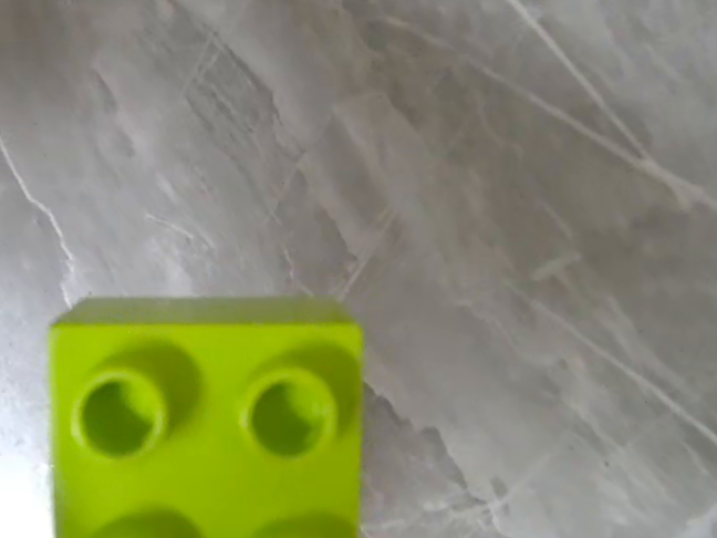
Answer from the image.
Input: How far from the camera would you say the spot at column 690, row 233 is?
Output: 18.3 cm
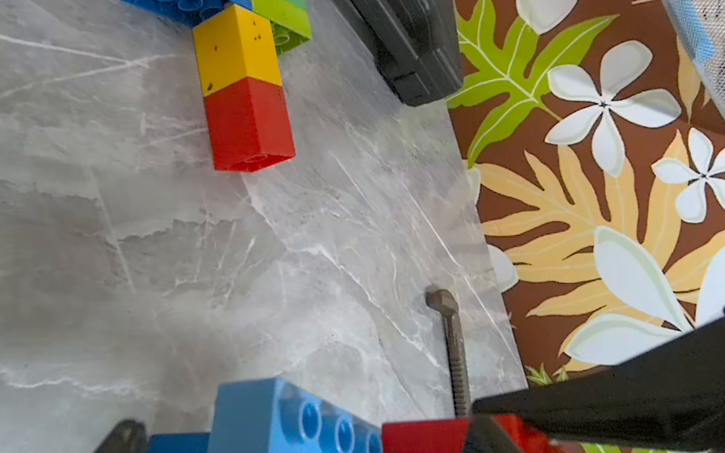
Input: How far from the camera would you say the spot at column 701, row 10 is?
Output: 53.7 cm
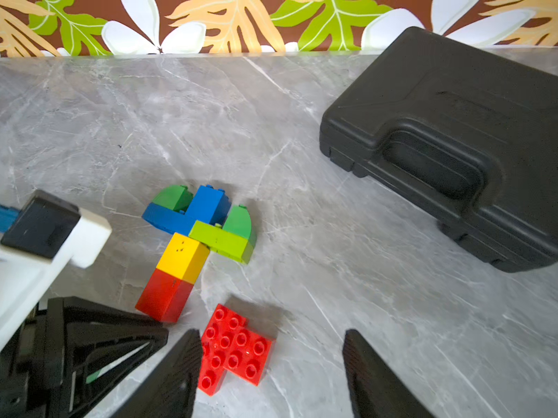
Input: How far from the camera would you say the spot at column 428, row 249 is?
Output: 25.3 cm
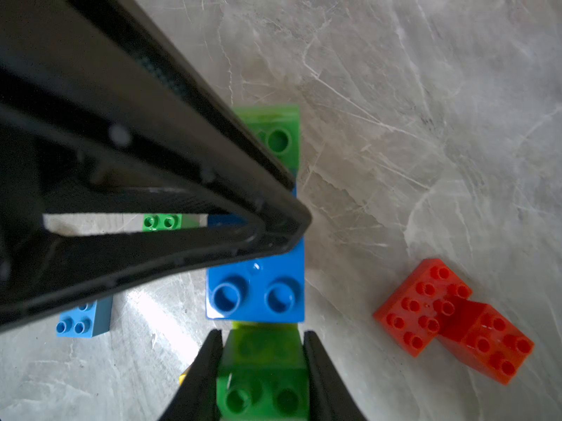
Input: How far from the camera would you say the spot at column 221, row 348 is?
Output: 8.9 cm
